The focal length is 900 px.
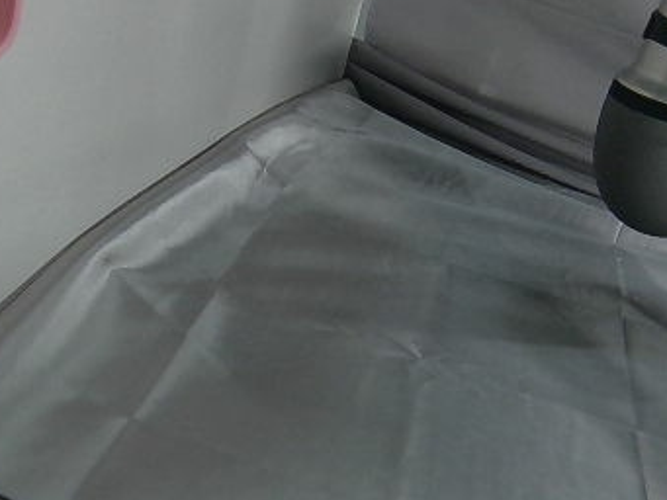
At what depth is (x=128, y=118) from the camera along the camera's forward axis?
0.711 metres

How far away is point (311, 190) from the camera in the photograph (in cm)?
95.9

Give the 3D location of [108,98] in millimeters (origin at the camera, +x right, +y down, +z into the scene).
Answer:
(-168, -113, 665)

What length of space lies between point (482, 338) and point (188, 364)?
0.917 feet

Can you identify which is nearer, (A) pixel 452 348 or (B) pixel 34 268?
(B) pixel 34 268

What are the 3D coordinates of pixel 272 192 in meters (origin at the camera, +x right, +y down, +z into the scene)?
(-0.062, -0.059, 0.922)

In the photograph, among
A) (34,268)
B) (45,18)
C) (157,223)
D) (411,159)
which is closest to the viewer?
(45,18)

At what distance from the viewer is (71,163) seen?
2.115 ft

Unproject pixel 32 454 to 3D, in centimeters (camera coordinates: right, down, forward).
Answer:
(-18.1, 12.3, 52.5)

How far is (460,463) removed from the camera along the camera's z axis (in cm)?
63.5

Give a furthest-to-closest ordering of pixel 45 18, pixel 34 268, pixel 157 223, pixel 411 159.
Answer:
1. pixel 411 159
2. pixel 157 223
3. pixel 34 268
4. pixel 45 18

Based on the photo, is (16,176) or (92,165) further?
(92,165)

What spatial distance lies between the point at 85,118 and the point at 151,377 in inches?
7.62

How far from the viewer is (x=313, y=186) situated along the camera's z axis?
97.1 cm

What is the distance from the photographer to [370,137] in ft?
3.738

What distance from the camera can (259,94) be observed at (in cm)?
101.4

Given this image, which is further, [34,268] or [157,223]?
[157,223]

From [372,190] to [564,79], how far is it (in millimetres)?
410

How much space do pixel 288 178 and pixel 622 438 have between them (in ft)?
1.397

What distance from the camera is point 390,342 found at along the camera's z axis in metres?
0.746

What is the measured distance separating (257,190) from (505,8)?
537 mm

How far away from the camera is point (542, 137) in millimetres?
1277

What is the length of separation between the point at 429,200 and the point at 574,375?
31.5 centimetres
